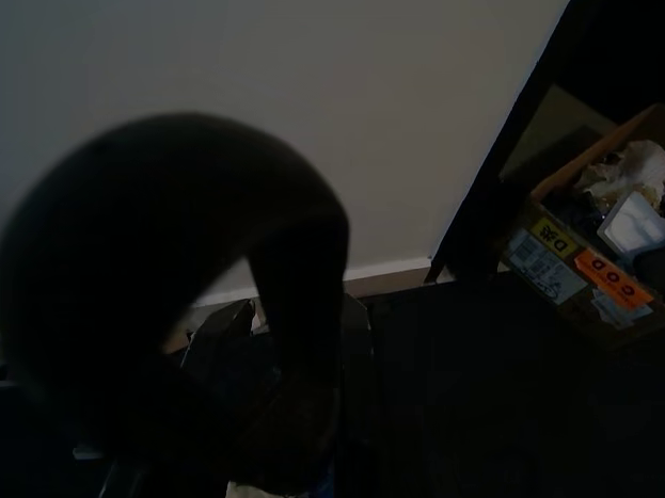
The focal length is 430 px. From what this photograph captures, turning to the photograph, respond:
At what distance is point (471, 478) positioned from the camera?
0.616 m

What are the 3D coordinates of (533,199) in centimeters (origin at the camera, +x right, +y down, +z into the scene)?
(32.3, -7.9, 69.9)

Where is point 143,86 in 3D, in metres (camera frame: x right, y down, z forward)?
(-0.157, -0.135, 0.360)

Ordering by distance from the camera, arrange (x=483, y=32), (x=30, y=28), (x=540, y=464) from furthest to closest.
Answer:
(x=540, y=464)
(x=483, y=32)
(x=30, y=28)

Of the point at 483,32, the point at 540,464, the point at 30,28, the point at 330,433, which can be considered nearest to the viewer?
the point at 330,433

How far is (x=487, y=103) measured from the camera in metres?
0.468

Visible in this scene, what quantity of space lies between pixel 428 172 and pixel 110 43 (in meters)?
0.363

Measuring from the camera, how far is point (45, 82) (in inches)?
13.30

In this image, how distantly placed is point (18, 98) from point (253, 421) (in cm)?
39.1

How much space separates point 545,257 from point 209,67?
616 mm

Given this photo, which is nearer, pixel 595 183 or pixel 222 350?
pixel 222 350

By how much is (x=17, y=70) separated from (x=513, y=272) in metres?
0.770

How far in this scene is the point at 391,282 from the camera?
2.454 ft

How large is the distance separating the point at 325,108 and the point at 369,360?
1.251 ft

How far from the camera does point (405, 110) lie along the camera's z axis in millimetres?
448

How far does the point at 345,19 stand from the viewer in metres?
0.353

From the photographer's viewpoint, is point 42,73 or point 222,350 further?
point 42,73

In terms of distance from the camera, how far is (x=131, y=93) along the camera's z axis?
36.2 cm

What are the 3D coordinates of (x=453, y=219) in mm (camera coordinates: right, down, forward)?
(178, -44, 641)

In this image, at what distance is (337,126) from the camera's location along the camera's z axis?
44.5 centimetres

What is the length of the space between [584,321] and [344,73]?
606mm

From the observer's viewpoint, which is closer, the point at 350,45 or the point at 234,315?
the point at 234,315

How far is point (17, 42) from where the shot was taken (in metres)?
0.310
